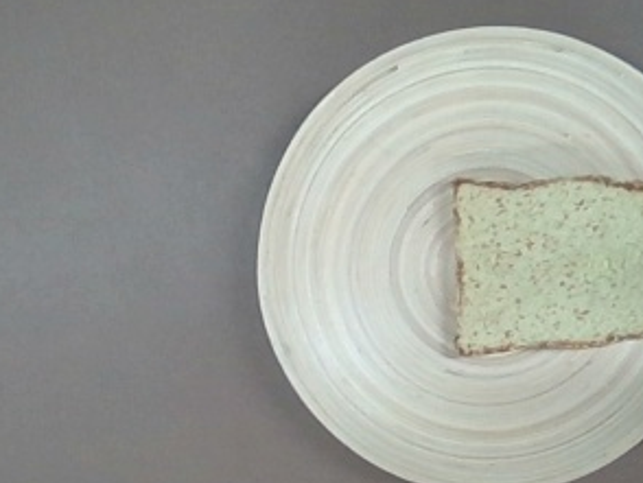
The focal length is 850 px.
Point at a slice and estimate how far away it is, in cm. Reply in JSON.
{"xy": [567, 261], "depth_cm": 55.0}
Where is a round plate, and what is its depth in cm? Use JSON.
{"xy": [484, 101], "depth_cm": 54.6}
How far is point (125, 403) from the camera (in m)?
0.619
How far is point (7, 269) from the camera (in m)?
0.608
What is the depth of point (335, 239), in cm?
56.9
